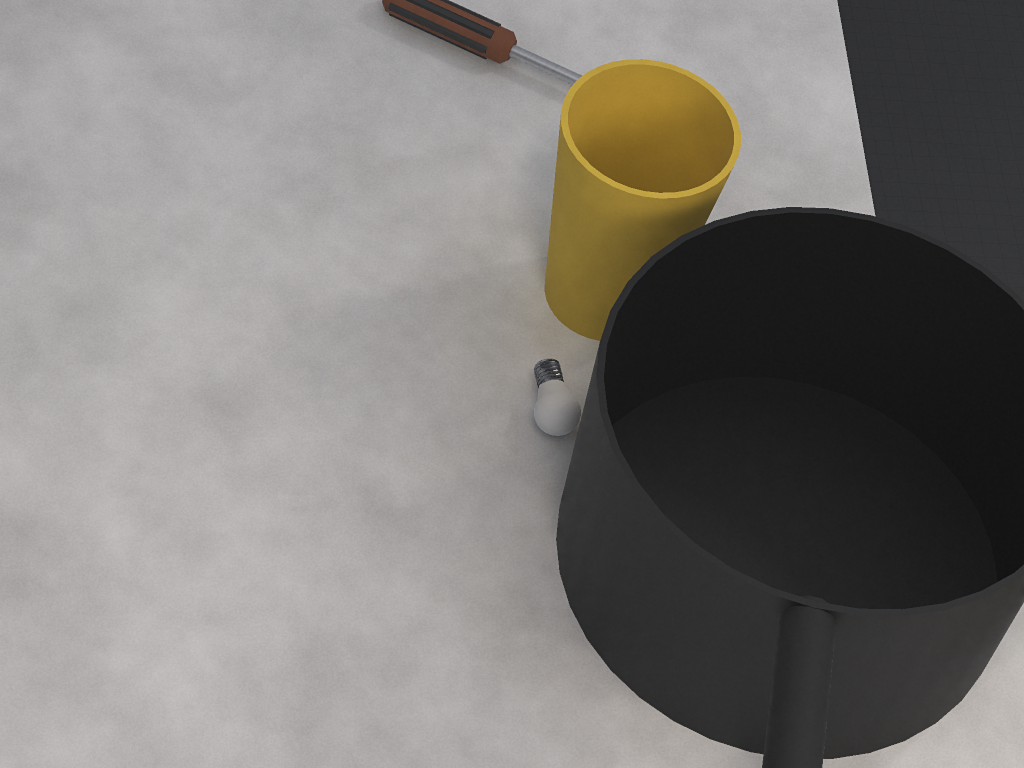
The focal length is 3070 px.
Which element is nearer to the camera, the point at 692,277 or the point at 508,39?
the point at 692,277

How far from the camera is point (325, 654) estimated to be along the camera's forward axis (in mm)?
1247

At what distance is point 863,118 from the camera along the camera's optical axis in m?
1.470

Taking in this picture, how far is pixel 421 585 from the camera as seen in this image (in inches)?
50.17

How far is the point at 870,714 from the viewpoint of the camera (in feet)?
4.027

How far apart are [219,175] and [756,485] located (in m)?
0.282

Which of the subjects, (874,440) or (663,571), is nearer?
(663,571)

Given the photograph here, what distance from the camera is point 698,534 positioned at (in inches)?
51.40

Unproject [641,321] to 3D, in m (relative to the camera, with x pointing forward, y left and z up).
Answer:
(1.278, -0.054, 0.026)

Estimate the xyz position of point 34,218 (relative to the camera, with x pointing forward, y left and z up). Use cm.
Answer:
(135.8, 21.1, 7.3)

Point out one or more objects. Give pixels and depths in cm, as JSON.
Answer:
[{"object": "screwdriver", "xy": [471, 33], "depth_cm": 144.4}, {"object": "cup", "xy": [639, 149], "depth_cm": 134.8}]

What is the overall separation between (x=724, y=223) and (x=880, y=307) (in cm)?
9.3

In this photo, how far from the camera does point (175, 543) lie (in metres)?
1.268

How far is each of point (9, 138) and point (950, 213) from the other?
437mm

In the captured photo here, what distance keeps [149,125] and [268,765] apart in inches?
13.15

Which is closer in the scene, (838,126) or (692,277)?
(692,277)

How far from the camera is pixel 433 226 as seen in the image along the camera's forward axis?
1390 millimetres

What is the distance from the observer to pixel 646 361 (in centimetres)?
131.3
